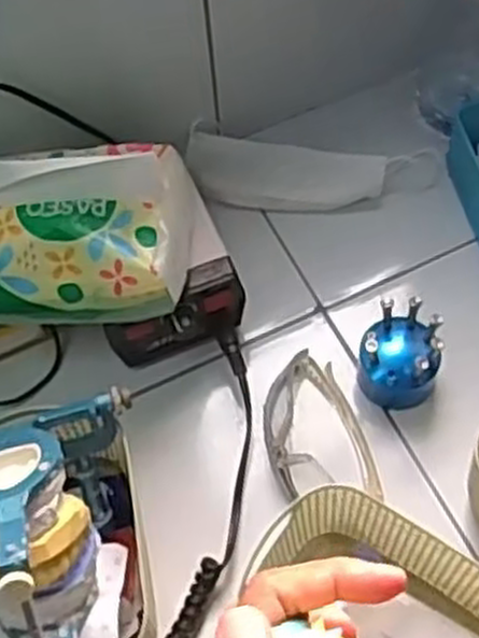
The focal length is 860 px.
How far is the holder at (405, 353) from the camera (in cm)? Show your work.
Edge pixels: (389, 298), (389, 409)
True span ≈ 8.2 cm
Span in pixels = 409 − 298 = 111 px
Distance = focal length × true span ÷ span in pixels = 860 × 8.2 ÷ 111 = 63.5 cm
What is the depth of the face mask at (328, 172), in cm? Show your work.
Edge pixels: (185, 150), (436, 180)
True span ≈ 21.7 cm
Span in pixels = √((436 − 185)² + (180 − 150)²) = 253 px
Distance = focal length × true span ÷ span in pixels = 860 × 21.7 ÷ 253 = 73.8 cm
